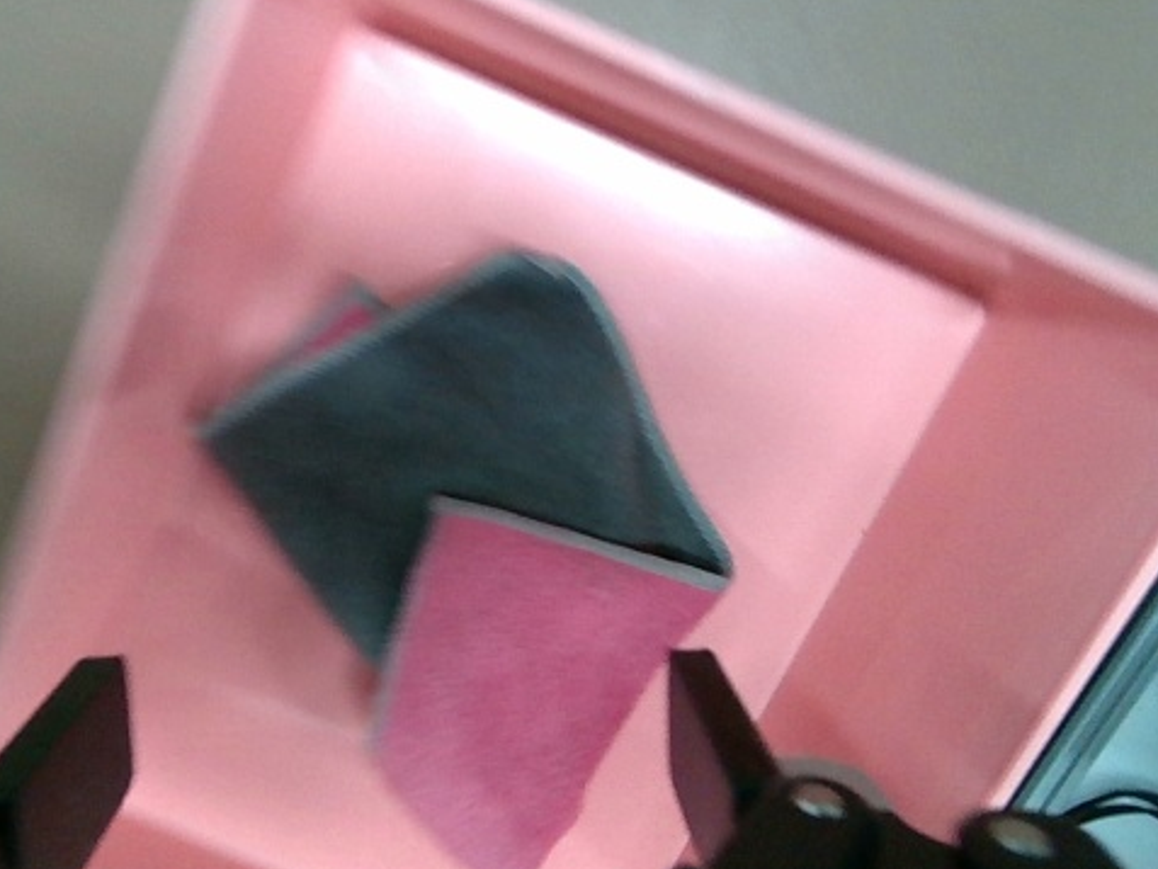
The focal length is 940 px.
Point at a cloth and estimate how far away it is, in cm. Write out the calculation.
Pixel: (484, 542)
Edges: (412, 809), (589, 539)
Size in pixels = sqrt((589 - 412)**2 + (809 - 539)**2) = 323 px
Physical size ~ 10.2 cm
Depth = focal length * physical size / size in pixels = 940 * 10.2 / 323 = 29.7 cm
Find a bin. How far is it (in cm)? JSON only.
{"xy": [229, 302], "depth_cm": 30.4}
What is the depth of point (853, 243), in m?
0.302
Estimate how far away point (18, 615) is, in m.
0.244
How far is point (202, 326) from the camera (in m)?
0.291
